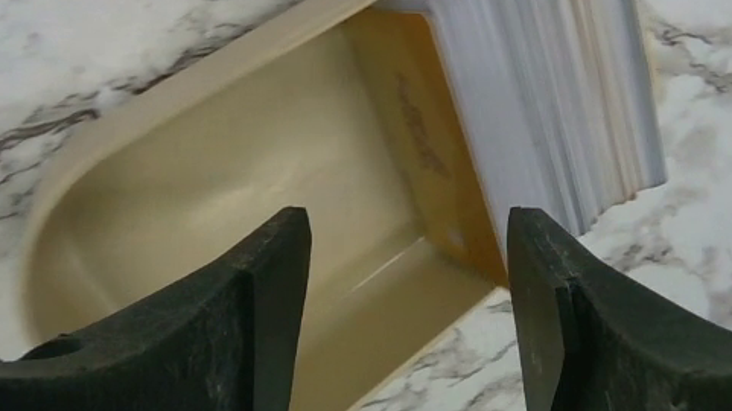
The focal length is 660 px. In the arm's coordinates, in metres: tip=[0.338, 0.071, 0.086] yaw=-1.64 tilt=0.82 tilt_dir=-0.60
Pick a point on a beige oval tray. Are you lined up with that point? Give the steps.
Beige oval tray: at (248, 136)
Where the gripper would land if lowered vertically: (313, 161)
Error right in the picture ≈ -0.020 m
Error up in the picture ≈ 0.011 m
Picture right, in the arm's axes = (cos(yaw), sin(yaw)) = (cos(-1.64), sin(-1.64)) = (-0.069, -0.998)
Picture up, in the arm's axes = (-sin(yaw), cos(yaw)) = (0.998, -0.069)
Move = error right × picture right + error up × picture up = -0.020 × (-0.069, -0.998) + 0.011 × (0.998, -0.069) = (0.012, 0.019) m
New position = tip + move = (0.338, 0.071) + (0.012, 0.019) = (0.350, 0.090) m
Length of the move = √(0.012² + 0.019²) = 0.022 m
Lined up (within 0.02 m)? 0.022 ≥ 0.02, so no
